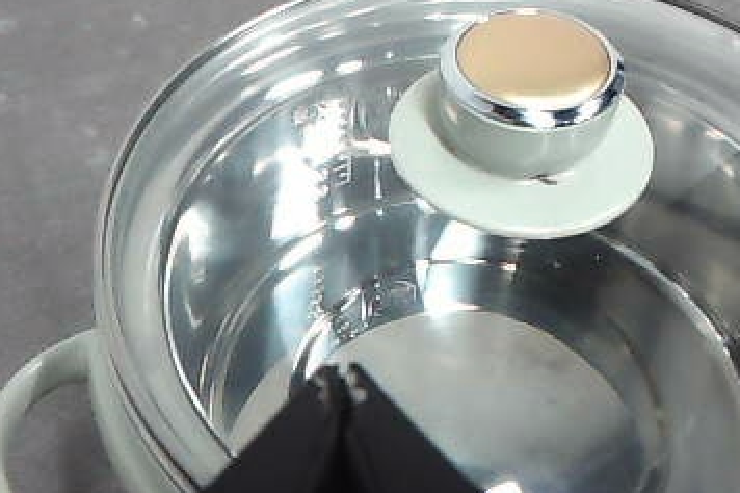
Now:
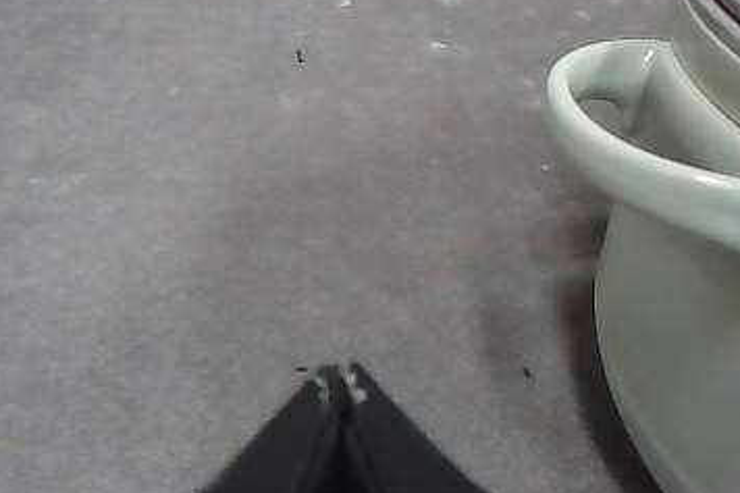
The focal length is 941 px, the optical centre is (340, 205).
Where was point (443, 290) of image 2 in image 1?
[22, 430]
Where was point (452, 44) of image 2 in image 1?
[11, 93]
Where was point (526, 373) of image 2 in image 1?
out of view
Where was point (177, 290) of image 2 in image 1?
out of view
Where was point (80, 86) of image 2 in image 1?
out of view
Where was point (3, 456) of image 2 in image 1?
out of view
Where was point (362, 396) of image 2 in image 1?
on the gripper
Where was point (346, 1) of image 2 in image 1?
out of view
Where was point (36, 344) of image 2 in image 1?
out of view
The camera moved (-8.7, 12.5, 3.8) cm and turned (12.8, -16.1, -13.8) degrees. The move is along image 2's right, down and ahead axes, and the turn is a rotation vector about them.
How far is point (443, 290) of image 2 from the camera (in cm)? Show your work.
Match in image 1: (22, 430)
Lens distortion: small
Without the rotation = (22, 430) rotated by (-12.8, 16.1, 13.8) degrees = (215, 591)
Parallax in y = 591 - 290 = 301 px
Pixels from centre = 591 - 205 = 386 px
Depth = (focal length * move down - pixels from centre * move ahead) / parallax = (941 * 12.5 - 386 * 3.8) / 301 = (11762.5 - 1466.8) / 301 = 10295.7 / 301 = 34.2 cm
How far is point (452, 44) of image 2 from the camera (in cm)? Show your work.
Match in image 1: (11, 93)
Lens distortion: small
Without the rotation = (11, 93) rotated by (-12.8, 16.1, 13.8) degrees = (297, 264)
Parallax in y = 264 - 44 = 220 px
Pixels from centre = 264 - 205 = 59 px
Depth = (focal length * move down - pixels from centre * move ahead) / parallax = (941 * 12.5 - 59 * 3.8) / 220 = (11762.5 - 224.2) / 220 = 11538.3 / 220 = 52.4 cm
